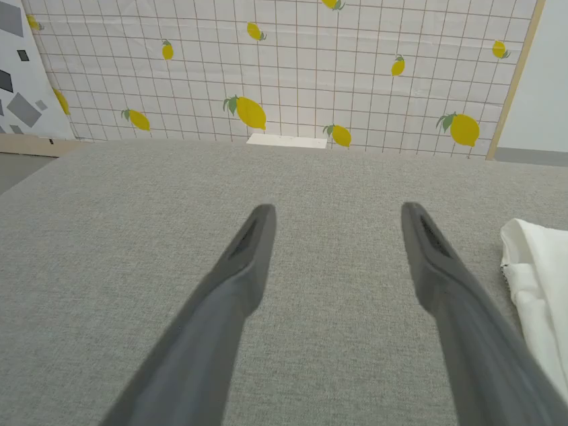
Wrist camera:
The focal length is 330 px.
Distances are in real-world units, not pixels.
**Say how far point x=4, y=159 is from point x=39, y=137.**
17.8 centimetres.

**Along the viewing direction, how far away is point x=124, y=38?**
89.0 centimetres.

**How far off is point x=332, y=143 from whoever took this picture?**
95.6 centimetres.

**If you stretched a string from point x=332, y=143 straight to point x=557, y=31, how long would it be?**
71.5 centimetres.

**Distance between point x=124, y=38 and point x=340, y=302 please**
96.0 centimetres.

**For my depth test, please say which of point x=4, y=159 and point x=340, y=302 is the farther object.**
Point x=4, y=159.

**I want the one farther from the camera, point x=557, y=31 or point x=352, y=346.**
Point x=557, y=31.

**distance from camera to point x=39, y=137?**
115.1 centimetres.

